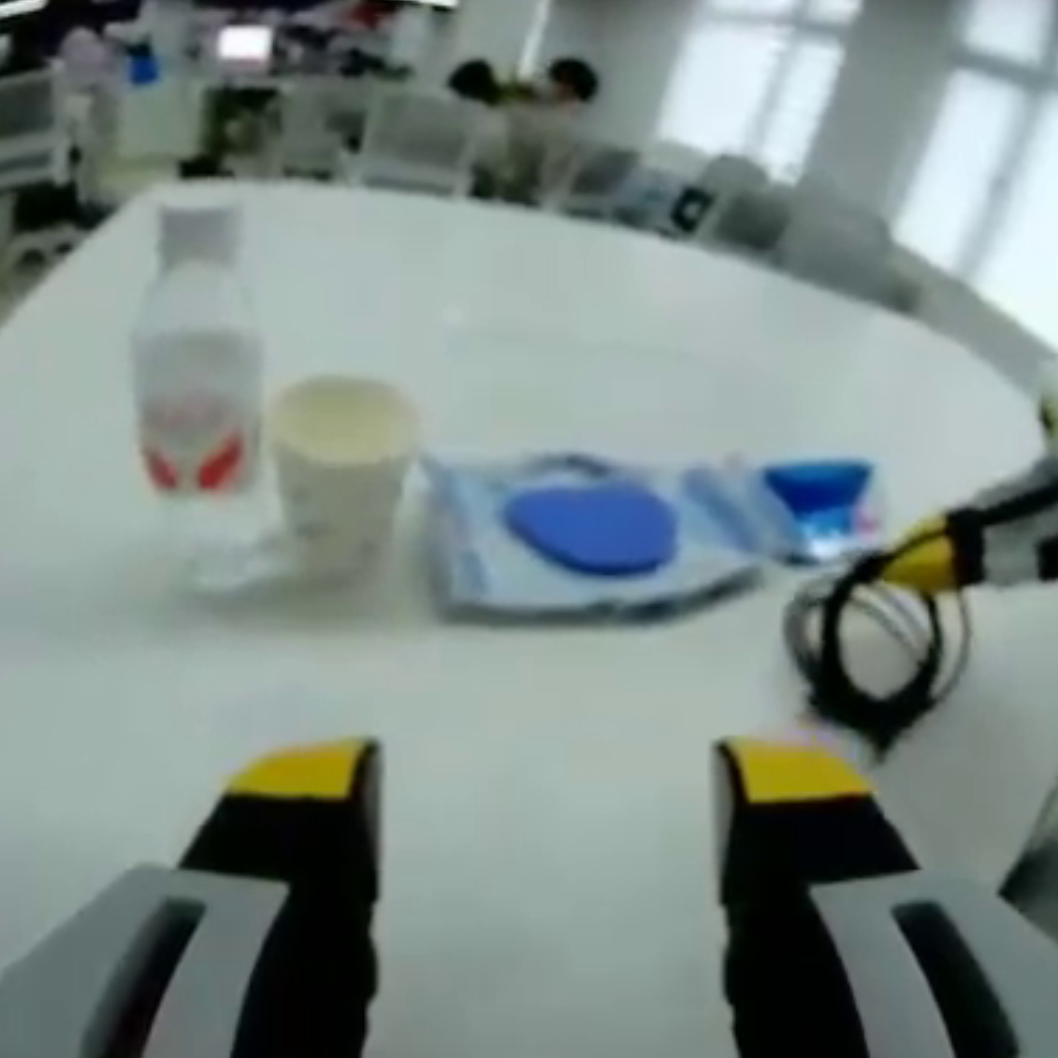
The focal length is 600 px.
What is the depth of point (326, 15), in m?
3.810
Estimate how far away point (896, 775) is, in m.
0.262
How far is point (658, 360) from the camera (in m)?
0.604
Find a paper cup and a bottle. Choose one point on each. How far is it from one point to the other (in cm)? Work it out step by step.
Paper cup: pixel (340, 427), depth ≈ 24.8 cm
Bottle: pixel (197, 349), depth ≈ 17.6 cm
Offset across the image ≈ 3.7 cm
Depth offset = 24.8 - 17.6 = 7.2 cm
Straight-line distance = √(offset across the image² + depth offset²) = √(3.7² + 7.2²) = 8.1 cm
